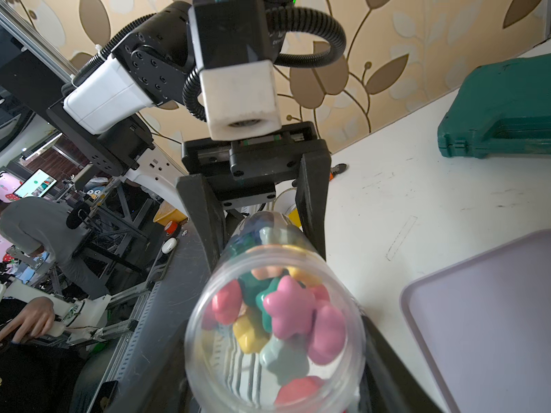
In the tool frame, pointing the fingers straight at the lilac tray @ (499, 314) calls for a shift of 271 millimeters right and 144 millimeters down.
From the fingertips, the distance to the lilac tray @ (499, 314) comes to 333 millimeters.
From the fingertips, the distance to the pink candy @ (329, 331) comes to 32 millimeters.
